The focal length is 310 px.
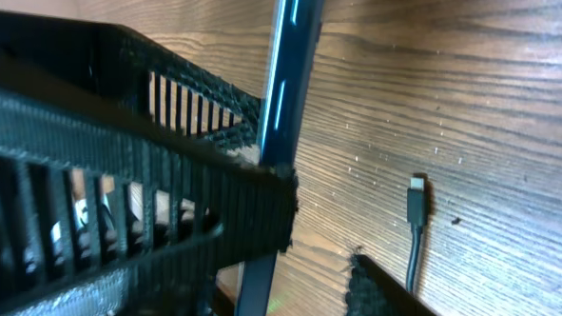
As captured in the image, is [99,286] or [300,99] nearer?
[99,286]

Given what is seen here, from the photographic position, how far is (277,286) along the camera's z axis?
336 mm

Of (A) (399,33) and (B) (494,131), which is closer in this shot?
(B) (494,131)

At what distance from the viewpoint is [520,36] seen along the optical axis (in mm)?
128

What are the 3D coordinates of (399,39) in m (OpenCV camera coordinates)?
(0.065, -0.064, 0.166)

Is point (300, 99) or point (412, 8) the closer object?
point (300, 99)

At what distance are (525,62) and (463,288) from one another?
0.125 meters

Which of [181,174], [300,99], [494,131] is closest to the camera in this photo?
[181,174]

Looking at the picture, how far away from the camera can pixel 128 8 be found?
17.70 inches

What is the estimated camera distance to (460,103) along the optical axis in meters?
0.152

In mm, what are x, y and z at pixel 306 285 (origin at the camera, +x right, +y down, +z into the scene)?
(25, 121, 295)

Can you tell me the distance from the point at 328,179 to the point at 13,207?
0.646 ft

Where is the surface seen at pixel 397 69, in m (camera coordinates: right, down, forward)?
(0.065, -0.050, 0.172)

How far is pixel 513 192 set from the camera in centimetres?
14.5

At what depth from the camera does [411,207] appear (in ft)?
0.589

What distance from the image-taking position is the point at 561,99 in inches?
4.87

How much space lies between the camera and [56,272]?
0.199ft

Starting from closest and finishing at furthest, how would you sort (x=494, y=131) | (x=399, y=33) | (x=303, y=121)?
1. (x=494, y=131)
2. (x=399, y=33)
3. (x=303, y=121)

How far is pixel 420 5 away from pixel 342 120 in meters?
0.081

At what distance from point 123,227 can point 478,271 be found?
182mm

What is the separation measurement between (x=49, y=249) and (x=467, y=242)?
185 millimetres

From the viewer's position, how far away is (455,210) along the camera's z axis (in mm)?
168

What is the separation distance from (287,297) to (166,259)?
29.4 cm
